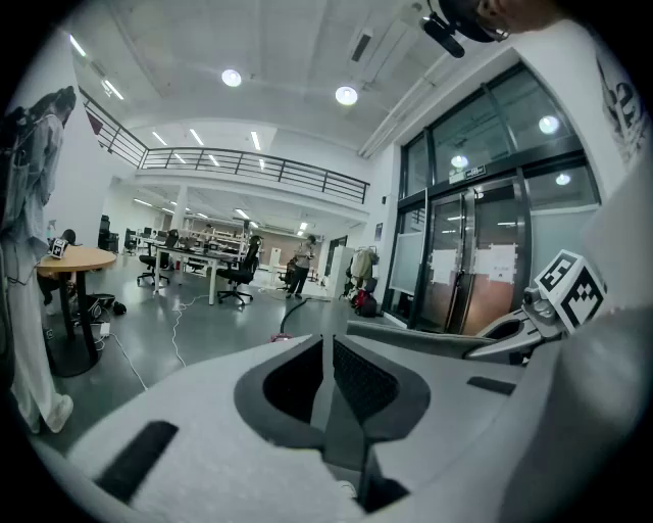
Input: Which is closer to the camera if you compare the surface at (371, 123) and the surface at (311, 328)?
Output: The surface at (311, 328).
Input: Which is closer to the camera if you compare the surface at (380, 279) and the surface at (294, 318)?
Output: The surface at (294, 318).
Input: Which is closer to the camera if you compare the surface at (417, 285) and the surface at (282, 199)?
Output: The surface at (417, 285).
